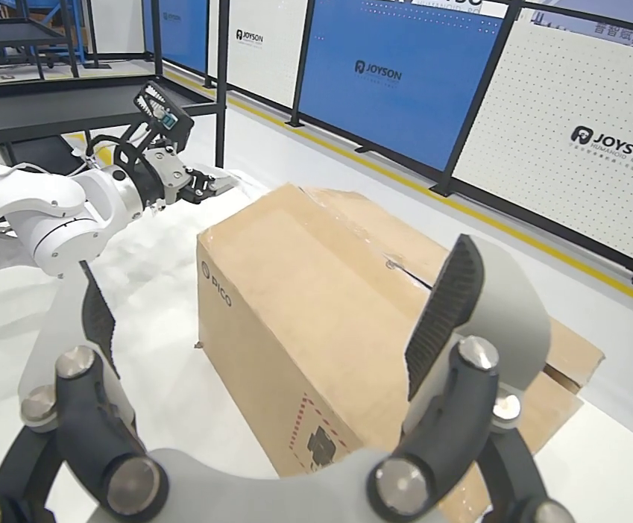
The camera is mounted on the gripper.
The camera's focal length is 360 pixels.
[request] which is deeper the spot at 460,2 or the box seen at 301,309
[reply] The spot at 460,2 is deeper.
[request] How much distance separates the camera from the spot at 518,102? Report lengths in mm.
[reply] The spot at 518,102 sits about 2077 millimeters away.
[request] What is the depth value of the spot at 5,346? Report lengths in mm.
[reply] About 392 millimeters.
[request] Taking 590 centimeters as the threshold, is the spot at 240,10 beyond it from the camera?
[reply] No
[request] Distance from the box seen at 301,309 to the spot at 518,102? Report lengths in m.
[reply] approx 2.353 meters
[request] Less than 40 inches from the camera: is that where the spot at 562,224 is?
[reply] No
